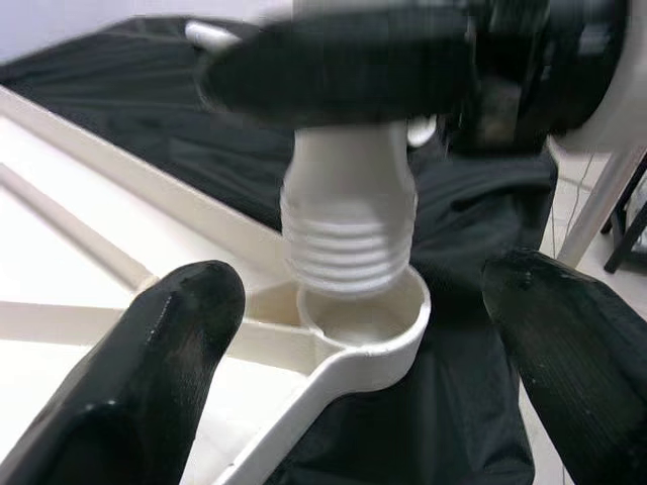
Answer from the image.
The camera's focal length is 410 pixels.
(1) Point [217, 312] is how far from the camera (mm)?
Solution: about 86 millimetres
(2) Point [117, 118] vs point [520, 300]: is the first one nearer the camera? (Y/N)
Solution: N
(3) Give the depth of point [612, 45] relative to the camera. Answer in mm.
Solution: about 87 millimetres
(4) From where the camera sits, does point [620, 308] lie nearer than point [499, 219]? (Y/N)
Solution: Y
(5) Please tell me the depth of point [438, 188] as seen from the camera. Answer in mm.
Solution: about 286 millimetres
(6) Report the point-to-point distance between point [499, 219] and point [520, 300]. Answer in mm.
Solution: about 188 millimetres
